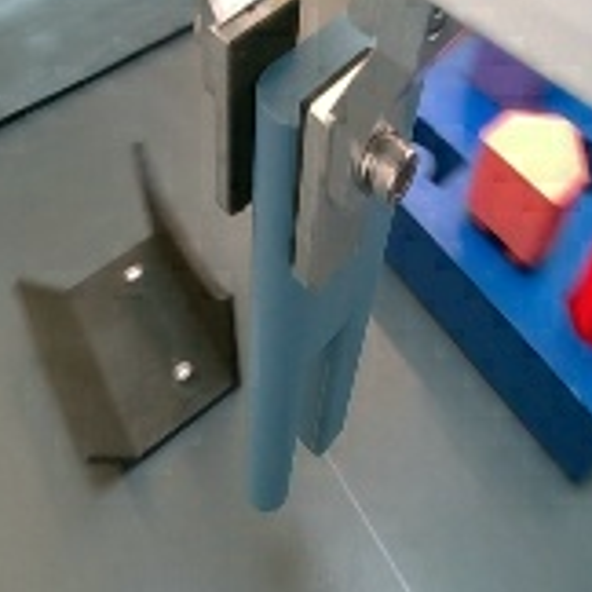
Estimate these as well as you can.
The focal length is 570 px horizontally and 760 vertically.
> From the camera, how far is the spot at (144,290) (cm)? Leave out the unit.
40.7
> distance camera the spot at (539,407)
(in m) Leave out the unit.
0.356
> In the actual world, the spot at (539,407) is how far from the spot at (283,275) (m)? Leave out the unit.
0.253
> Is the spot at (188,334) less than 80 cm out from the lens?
Yes
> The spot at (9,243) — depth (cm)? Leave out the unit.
43.5
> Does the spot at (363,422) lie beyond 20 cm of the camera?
Yes
